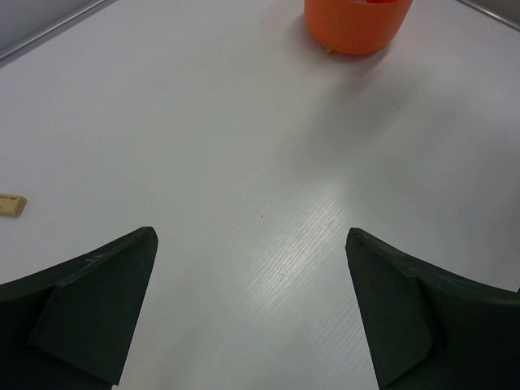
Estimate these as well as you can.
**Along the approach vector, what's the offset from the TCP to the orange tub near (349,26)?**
14.1 inches

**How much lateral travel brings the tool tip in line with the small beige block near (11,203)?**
Left 10.9 inches

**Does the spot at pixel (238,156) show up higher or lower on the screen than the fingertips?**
Higher

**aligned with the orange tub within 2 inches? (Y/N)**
N

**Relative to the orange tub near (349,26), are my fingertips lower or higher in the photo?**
Lower

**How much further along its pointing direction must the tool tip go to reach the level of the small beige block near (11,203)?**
5.5 inches

